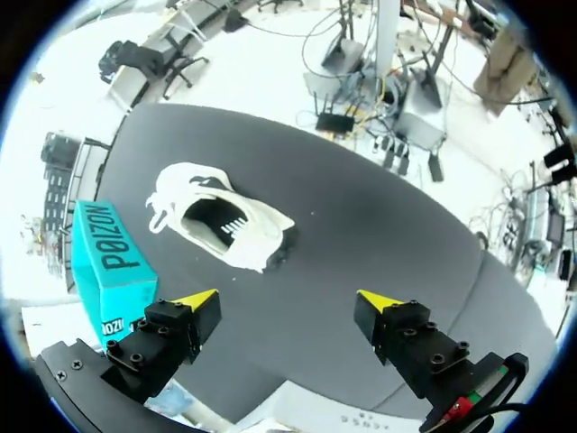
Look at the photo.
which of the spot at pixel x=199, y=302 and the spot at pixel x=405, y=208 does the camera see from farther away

the spot at pixel x=405, y=208

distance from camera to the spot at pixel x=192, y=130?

358 mm

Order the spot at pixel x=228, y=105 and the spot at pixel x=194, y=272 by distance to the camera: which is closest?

the spot at pixel x=194, y=272

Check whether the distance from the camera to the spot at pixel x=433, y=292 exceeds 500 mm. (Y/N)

N

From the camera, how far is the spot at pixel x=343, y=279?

256 mm

